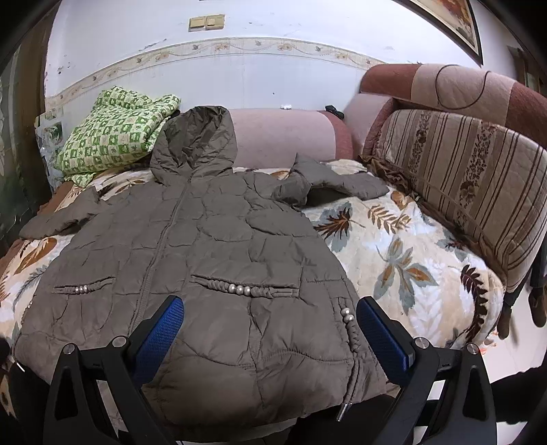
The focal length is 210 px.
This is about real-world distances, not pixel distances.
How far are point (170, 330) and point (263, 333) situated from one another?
122mm

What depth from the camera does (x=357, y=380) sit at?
0.150 m

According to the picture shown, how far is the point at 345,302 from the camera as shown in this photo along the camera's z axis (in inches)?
8.79

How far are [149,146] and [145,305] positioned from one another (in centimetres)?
61.8

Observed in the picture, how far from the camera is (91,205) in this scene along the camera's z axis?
36.7cm

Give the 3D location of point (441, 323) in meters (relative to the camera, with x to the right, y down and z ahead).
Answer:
(0.265, 0.136, 0.223)

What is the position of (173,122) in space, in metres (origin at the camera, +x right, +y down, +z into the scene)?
(-0.309, -0.363, 0.546)

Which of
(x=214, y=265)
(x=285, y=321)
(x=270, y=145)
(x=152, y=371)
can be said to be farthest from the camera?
(x=270, y=145)

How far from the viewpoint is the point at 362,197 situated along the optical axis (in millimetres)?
518

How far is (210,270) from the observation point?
26.6 cm

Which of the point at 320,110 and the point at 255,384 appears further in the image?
the point at 320,110

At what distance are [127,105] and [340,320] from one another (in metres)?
1.114

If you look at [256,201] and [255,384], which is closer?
[255,384]

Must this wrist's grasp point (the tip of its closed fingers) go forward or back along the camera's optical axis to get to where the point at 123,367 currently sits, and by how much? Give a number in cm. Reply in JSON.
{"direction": "back", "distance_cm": 8.1}

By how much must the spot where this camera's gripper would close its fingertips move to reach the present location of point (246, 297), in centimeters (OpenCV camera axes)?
(-2.9, 3.4, 10.6)

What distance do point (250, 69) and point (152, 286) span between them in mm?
999

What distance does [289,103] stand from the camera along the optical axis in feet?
2.917

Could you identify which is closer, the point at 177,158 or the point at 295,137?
the point at 177,158

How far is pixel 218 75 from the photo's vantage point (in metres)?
0.753

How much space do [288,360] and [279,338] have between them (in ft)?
0.080

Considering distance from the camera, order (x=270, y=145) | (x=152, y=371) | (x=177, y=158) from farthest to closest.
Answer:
(x=270, y=145), (x=177, y=158), (x=152, y=371)

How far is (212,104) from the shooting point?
834mm

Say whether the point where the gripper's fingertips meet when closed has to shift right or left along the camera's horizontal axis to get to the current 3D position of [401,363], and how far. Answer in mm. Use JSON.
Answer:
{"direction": "right", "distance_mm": 48}

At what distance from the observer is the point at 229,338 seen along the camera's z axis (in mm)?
186

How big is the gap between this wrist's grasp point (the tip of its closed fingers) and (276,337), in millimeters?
82

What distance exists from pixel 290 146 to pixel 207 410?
2.577 ft

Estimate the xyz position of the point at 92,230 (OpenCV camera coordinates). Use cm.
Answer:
(-37.1, -1.1, 32.0)
